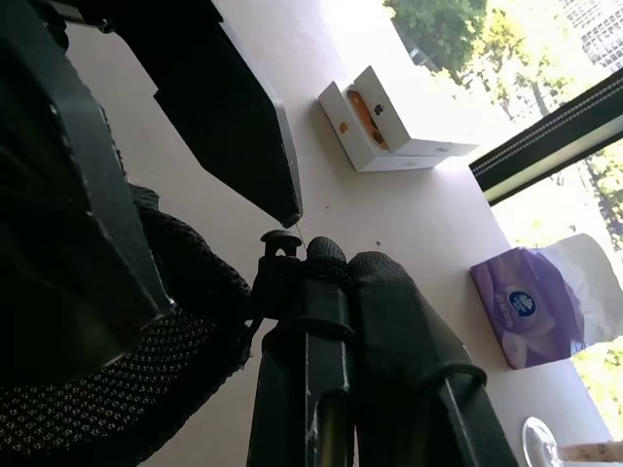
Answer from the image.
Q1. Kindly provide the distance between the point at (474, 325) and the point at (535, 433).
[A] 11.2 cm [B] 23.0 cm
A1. [A]

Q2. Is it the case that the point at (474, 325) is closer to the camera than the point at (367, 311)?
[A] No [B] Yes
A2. [A]

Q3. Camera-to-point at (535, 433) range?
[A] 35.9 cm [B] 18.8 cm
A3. [A]

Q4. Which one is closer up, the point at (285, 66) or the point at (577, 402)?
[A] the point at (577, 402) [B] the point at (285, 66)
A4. [B]

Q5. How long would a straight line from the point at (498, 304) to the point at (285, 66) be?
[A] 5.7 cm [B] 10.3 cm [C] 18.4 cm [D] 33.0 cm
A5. [D]

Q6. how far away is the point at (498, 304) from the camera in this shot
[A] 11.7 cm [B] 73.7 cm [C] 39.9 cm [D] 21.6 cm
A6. [C]

